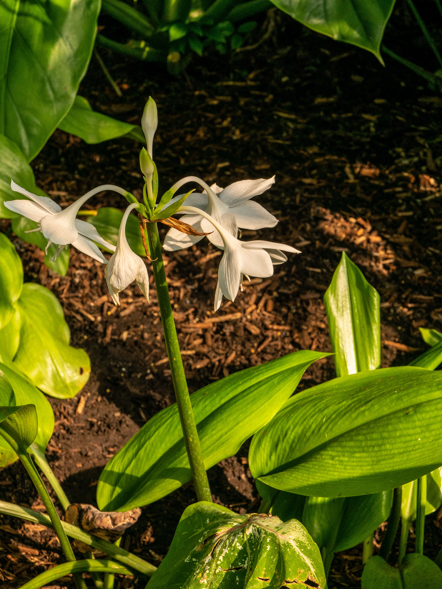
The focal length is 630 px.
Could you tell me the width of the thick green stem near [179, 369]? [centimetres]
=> Probably around 0.9 cm.
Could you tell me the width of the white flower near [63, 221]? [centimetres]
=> Probably around 7.2 cm.
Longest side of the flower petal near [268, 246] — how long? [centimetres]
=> Somewhere around 3.9 cm.
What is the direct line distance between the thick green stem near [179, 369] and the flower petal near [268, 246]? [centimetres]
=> Around 11.1 cm, point to point.
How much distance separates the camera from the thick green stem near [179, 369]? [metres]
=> Roughly 0.445 m from the viewpoint.
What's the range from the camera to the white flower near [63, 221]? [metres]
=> Its depth is about 0.386 m.
